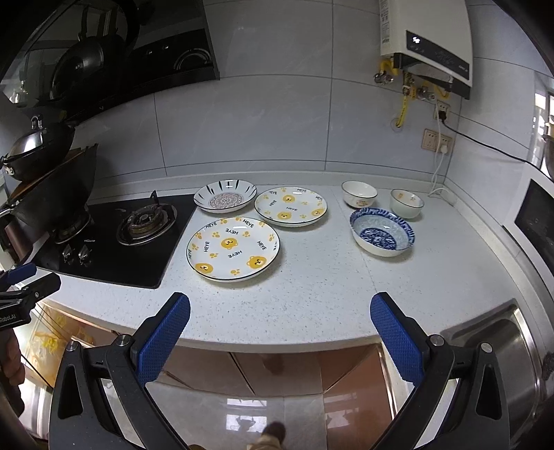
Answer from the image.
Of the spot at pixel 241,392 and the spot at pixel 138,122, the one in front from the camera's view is the spot at pixel 138,122.
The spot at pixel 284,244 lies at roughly 47.5 cm from the camera.
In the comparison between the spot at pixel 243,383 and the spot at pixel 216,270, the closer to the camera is the spot at pixel 216,270.
